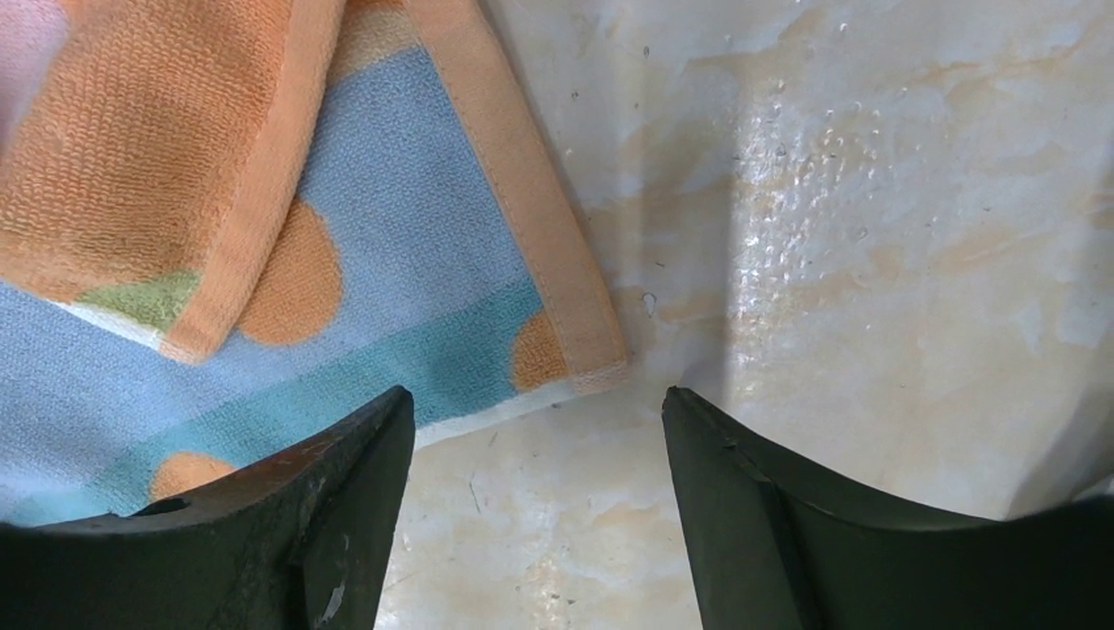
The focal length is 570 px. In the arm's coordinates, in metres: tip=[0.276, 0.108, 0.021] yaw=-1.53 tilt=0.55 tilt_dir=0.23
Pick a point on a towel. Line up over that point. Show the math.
Towel: at (284, 202)
Going straight down, the gripper lands at: (545, 386)
Offset right in the image ≈ -0.063 m
Offset up in the image ≈ 0.050 m
Image right, in the arm's axes = (cos(yaw), sin(yaw)) = (cos(-1.53), sin(-1.53)) = (0.041, -0.999)
Image up, in the arm's axes = (-sin(yaw), cos(yaw)) = (0.999, 0.041)
Move = offset right × image right + offset up × image up = -0.063 × (0.041, -0.999) + 0.050 × (0.999, 0.041) = (0.047, 0.065) m
Goal = tip + move = (0.276, 0.108) + (0.047, 0.065) = (0.323, 0.173) m
Distance to move = √(0.047² + 0.065²) = 0.080 m
Already lined up (within 0.02 m)? 0.080 ≥ 0.02, so no
